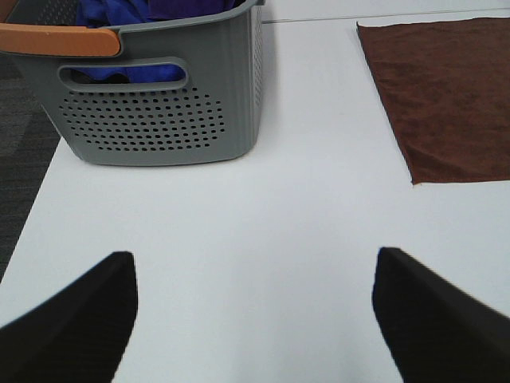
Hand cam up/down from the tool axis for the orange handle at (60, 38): Up.
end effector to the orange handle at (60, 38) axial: 25.5 cm.
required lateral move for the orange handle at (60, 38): Left.
